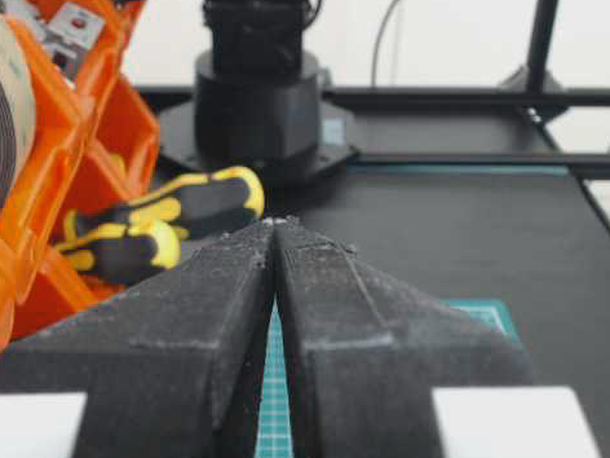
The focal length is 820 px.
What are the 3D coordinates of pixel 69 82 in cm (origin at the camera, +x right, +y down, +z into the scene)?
(-10.3, -6.4, 35.5)

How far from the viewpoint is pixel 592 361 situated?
0.096 metres

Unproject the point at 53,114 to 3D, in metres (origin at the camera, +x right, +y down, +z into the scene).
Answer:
(-0.091, -0.041, 0.294)

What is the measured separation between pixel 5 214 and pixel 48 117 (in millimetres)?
52

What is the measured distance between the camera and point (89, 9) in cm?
38.7

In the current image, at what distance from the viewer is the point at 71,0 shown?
0.385 m

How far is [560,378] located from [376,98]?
872mm

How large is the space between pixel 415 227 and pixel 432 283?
0.086m

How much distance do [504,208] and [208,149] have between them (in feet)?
0.954

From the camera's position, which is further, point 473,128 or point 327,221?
point 473,128

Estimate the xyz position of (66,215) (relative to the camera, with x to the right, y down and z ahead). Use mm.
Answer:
(-121, -7, 414)

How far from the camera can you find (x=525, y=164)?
0.830 meters

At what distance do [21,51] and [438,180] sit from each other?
58.8cm

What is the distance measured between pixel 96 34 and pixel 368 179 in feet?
1.523

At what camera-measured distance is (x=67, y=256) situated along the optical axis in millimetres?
142

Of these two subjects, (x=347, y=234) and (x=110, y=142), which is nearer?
(x=110, y=142)

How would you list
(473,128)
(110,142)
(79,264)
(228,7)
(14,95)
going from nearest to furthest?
(79,264) → (14,95) → (110,142) → (228,7) → (473,128)

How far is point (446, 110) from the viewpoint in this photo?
96.6 cm

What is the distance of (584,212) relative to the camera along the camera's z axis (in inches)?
30.33

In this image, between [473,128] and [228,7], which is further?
[473,128]

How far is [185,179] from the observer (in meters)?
0.408

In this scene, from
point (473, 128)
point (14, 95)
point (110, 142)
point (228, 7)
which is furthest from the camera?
point (473, 128)

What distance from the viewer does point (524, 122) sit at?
0.944 meters
